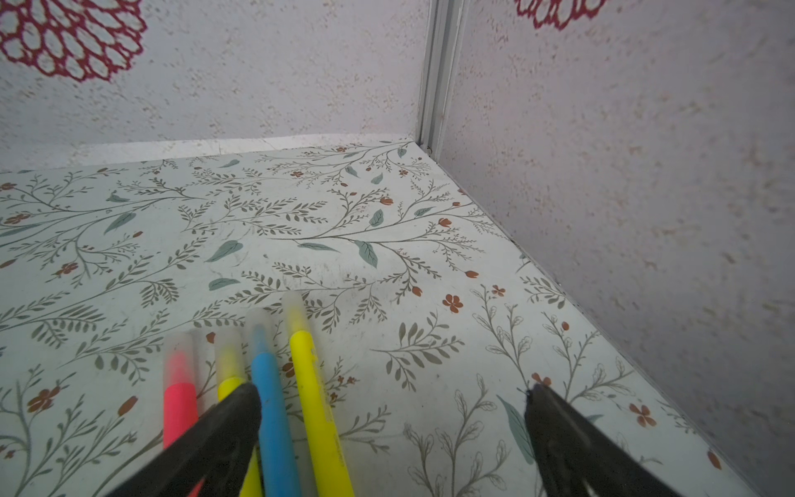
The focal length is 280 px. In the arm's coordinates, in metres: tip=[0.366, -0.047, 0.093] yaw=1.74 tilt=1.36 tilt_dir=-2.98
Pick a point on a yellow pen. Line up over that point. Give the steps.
Yellow pen: pixel (332, 480)
Going straight down, the gripper lands at: (385, 474)
Offset right in the image ~ -0.025 m
Offset up in the image ~ -0.006 m
Image right, in the arm's axes = (cos(yaw), sin(yaw)) = (cos(1.74), sin(1.74)) = (-0.168, 0.986)
Image up, in the arm's axes = (-sin(yaw), cos(yaw)) = (-0.986, -0.168)
Move = offset right * image right + offset up * image up = -0.025 * (-0.168, 0.986) + (-0.006) * (-0.986, -0.168) = (0.010, -0.024) m
Target = tip + move = (0.366, -0.047) + (0.010, -0.024) = (0.376, -0.071) m
Distance to move = sqrt(0.010**2 + (-0.024)**2) = 0.026 m
Lined up before the move (within 0.02 m)? 0.026 >= 0.02, so no
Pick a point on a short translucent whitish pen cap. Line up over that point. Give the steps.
Short translucent whitish pen cap: pixel (178, 344)
Going straight down, the gripper lands at: (385, 474)
Offset right in the image ~ -0.142 m
Offset up in the image ~ 0.066 m
Image right, in the arm's axes = (cos(yaw), sin(yaw)) = (cos(1.74), sin(1.74)) = (-0.168, 0.986)
Image up, in the arm's axes = (-sin(yaw), cos(yaw)) = (-0.986, -0.168)
Move = offset right * image right + offset up * image up = -0.142 * (-0.168, 0.986) + 0.066 * (-0.986, -0.168) = (-0.041, -0.151) m
Target = tip + move = (0.366, -0.047) + (-0.041, -0.151) = (0.325, -0.198) m
Distance to move = sqrt((-0.041)**2 + (-0.151)**2) = 0.156 m
Lined up before the move (within 0.02 m)? 0.156 >= 0.02, so no
